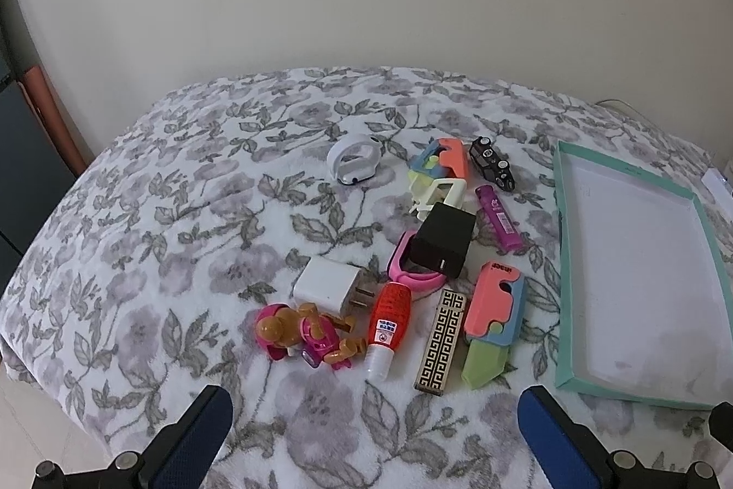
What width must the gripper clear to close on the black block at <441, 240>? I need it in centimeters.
4.0 centimeters
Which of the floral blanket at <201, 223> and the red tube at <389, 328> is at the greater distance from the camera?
The floral blanket
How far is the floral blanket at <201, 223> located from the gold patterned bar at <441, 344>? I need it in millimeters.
295 millimeters
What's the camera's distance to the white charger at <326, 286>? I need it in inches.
10.1 inches
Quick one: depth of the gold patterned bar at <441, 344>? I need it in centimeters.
23.7 centimeters
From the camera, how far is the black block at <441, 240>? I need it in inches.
9.8 inches
